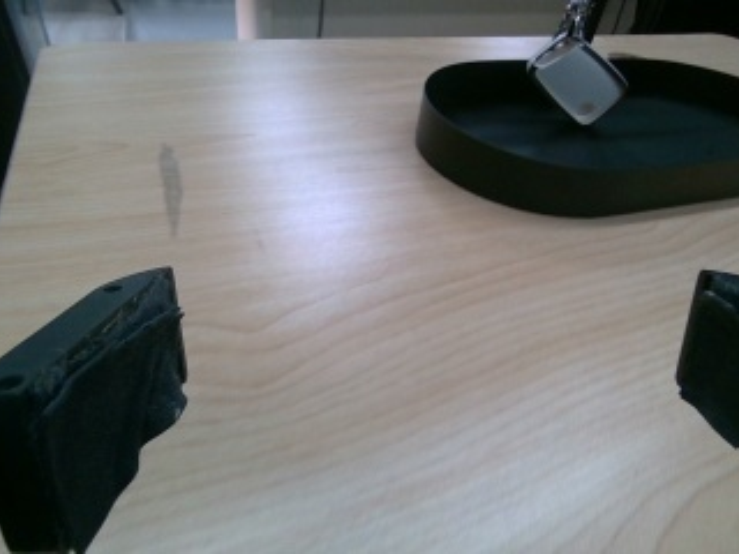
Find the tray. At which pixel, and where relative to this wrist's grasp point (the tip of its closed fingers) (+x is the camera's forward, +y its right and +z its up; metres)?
(606, 183), offset (0.139, 0.109, 0.055)

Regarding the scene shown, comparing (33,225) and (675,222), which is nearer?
(33,225)

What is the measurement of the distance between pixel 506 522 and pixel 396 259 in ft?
0.388

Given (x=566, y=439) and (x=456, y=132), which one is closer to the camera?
(x=566, y=439)

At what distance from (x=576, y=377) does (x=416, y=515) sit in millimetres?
81

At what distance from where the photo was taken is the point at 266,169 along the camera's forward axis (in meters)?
0.275

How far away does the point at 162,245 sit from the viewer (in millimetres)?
217

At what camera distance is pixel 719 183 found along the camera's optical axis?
28.5cm

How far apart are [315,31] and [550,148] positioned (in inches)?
51.56

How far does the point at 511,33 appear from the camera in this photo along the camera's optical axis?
163.9 cm

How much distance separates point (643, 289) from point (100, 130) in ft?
0.991

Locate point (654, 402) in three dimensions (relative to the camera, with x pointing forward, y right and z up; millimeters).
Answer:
(174, 101, -45)

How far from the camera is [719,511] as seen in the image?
0.145 m

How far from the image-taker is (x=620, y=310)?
0.693 feet

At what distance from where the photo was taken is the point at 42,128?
0.287 meters

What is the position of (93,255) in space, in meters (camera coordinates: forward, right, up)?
(0.208, -0.114, 0.009)

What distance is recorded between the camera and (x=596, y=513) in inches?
5.57

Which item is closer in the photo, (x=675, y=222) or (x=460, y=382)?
(x=460, y=382)

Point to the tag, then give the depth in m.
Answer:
(578, 77), 0.328 m
